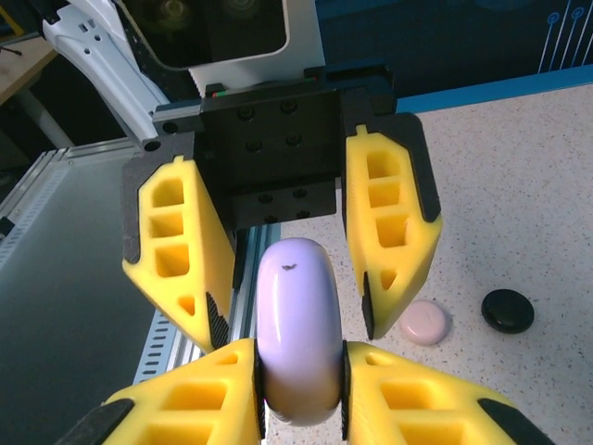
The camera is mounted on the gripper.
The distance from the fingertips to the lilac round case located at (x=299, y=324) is 19 millimeters.
